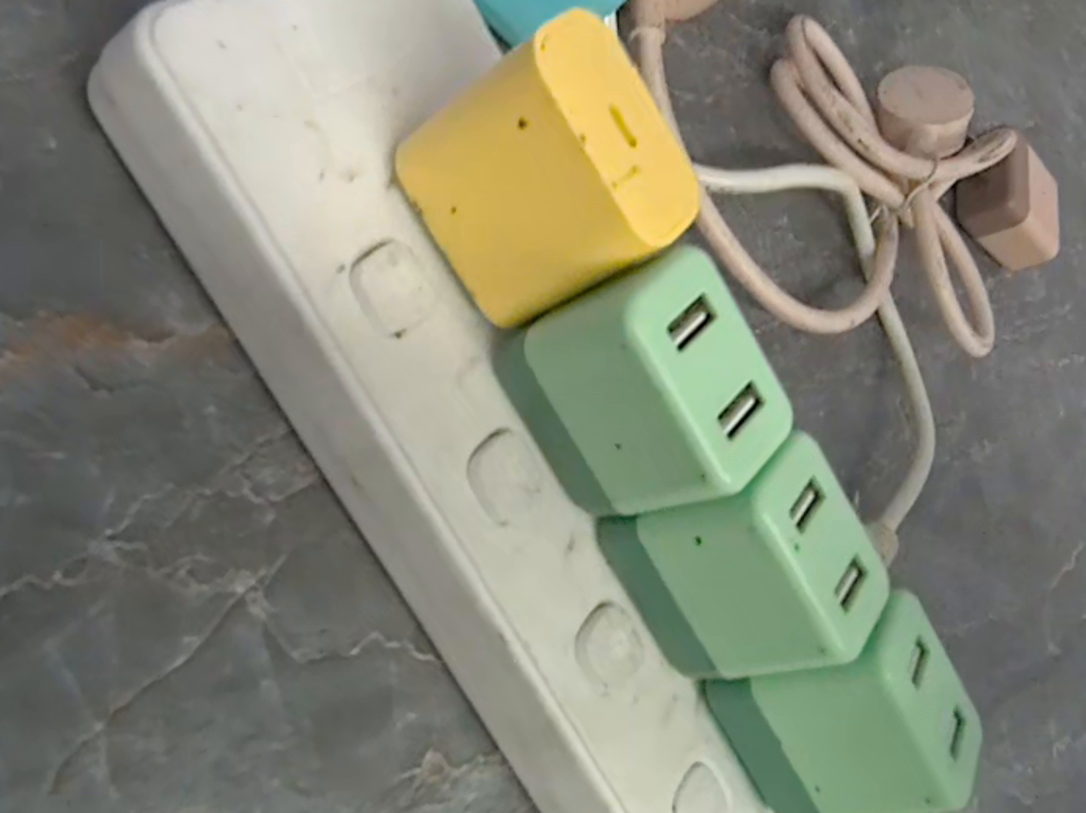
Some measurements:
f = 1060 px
Is the yellow plug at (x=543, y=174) narrow enough to fit between gripper fingers opened all the way to 0.033 meters? Return JSON. Answer: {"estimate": false}
Imagine someone sliding the yellow plug over to the white power strip. Right or left, in the image? Return JSON. Answer: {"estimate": "left"}
